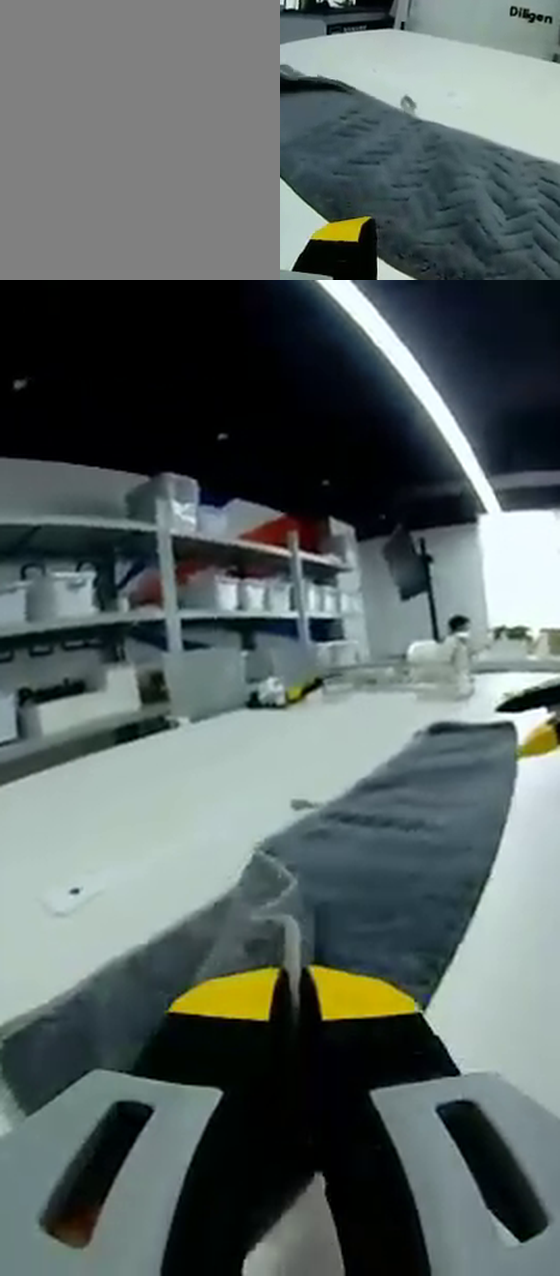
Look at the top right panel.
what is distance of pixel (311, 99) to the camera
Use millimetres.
About 353 millimeters.

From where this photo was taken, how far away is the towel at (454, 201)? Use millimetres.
Somewhere near 194 millimeters.

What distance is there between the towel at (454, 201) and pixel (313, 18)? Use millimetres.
Best guess: 2537 millimeters.

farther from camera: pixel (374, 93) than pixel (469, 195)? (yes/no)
yes

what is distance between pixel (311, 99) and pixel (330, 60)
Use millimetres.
I'd say 269 millimeters.

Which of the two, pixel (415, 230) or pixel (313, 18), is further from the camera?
Pixel (313, 18).

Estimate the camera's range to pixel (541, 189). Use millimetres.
The camera is 200 millimeters from pixel (541, 189).

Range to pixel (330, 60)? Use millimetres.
Depth: 581 millimeters.

